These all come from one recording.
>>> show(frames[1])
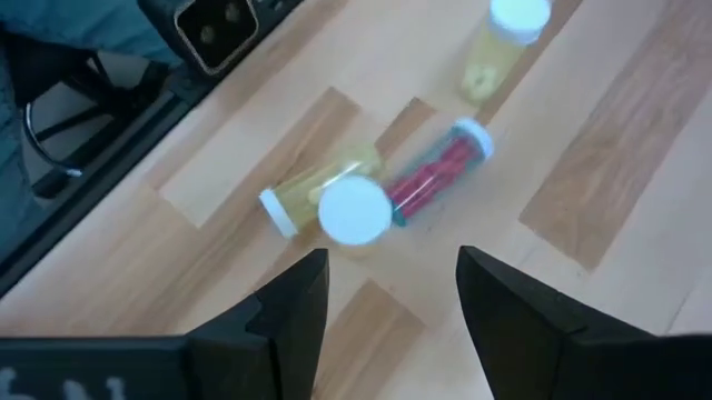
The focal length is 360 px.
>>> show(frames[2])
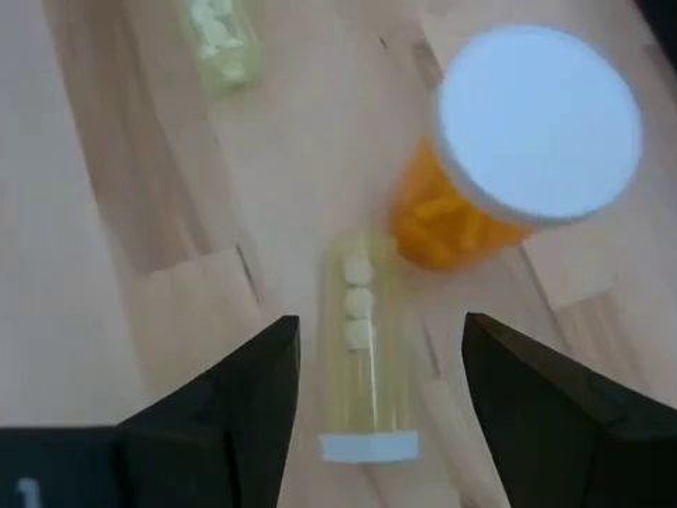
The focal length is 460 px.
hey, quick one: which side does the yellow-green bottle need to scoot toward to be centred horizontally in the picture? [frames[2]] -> Right
